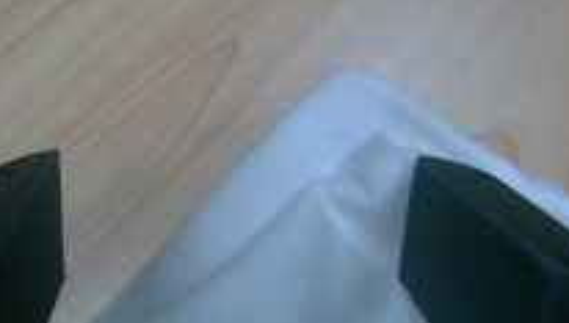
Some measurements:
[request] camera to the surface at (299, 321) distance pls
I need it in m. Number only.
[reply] 0.098
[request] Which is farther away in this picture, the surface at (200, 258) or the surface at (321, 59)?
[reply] surface at (321, 59)
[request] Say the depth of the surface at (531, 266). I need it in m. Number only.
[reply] 0.074
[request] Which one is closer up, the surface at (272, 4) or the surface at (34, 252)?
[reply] surface at (34, 252)
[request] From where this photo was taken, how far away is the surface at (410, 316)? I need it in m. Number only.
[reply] 0.098
